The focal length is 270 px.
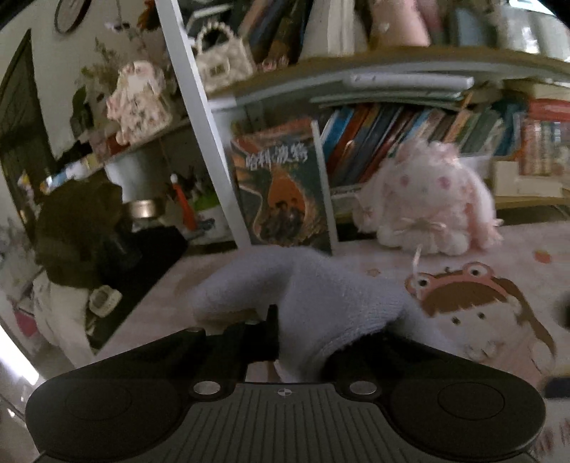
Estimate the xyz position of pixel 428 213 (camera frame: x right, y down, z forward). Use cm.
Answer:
(20.8, -4.7, 34.8)

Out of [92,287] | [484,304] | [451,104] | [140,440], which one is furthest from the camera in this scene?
[92,287]

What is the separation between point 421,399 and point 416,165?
1.187 feet

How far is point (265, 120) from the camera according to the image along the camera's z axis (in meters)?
0.67

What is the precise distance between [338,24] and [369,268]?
0.38 meters

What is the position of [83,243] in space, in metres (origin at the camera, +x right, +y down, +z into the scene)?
(-0.442, -0.006, 0.461)

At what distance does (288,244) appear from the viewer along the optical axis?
1.563ft

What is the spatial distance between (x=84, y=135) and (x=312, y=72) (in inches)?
37.07

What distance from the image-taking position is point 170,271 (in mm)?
567

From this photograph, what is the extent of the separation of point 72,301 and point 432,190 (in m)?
0.71

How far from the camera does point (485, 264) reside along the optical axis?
0.32 metres

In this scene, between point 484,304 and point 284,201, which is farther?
point 284,201

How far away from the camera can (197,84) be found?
1.297ft

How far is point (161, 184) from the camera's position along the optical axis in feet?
2.60

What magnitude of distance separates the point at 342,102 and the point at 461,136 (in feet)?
0.81

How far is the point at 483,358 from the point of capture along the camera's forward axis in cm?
20.5

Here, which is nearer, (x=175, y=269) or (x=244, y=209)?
(x=244, y=209)

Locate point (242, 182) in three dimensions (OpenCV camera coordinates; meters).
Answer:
(-0.080, -0.115, 0.475)

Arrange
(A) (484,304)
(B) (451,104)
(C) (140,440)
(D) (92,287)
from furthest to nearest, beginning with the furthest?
(D) (92,287) → (B) (451,104) → (A) (484,304) → (C) (140,440)

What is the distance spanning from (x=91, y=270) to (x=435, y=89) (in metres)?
0.73

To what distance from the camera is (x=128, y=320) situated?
17.09 inches

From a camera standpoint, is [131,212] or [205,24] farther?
[131,212]

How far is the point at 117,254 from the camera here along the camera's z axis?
1.618 ft
